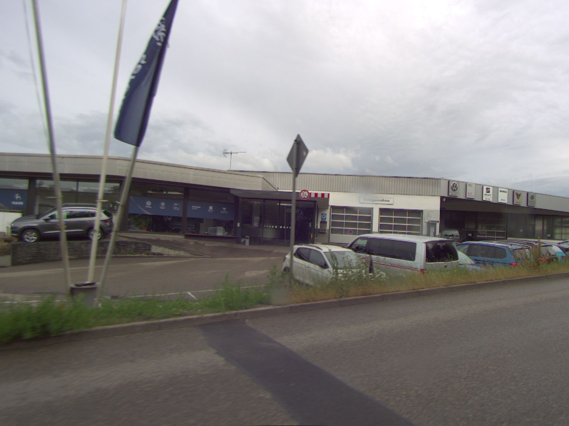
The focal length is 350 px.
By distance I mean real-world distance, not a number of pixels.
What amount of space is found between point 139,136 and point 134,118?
0.33 metres

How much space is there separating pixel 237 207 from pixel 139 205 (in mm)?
6193

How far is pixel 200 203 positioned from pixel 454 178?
20.6m

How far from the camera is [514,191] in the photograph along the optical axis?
31.8m

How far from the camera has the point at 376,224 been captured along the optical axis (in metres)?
28.7

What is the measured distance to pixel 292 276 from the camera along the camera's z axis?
21.0 ft

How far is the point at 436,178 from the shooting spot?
2824 centimetres

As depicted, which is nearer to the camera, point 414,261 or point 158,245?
point 414,261

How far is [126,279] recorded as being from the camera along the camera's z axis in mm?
12340

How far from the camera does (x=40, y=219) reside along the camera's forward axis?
16625 millimetres

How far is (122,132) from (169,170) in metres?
14.8

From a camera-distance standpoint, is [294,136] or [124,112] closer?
[124,112]

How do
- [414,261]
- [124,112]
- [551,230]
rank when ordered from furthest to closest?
[551,230] > [414,261] > [124,112]

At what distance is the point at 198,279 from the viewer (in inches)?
501

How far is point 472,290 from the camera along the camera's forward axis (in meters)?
7.35

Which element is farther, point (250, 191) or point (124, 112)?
point (250, 191)

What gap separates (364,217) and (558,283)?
820 inches

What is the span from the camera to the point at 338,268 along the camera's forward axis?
310 inches

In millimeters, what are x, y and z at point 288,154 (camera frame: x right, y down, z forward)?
(74, -1087, 6757)

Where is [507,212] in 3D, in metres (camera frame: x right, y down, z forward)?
(23.77, 0.00, 36.98)

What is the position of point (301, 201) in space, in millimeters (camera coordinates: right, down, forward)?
(1017, -681, 21209)

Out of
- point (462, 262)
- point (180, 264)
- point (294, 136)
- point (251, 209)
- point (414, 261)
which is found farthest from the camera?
point (251, 209)

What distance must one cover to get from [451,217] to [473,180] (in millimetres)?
8736
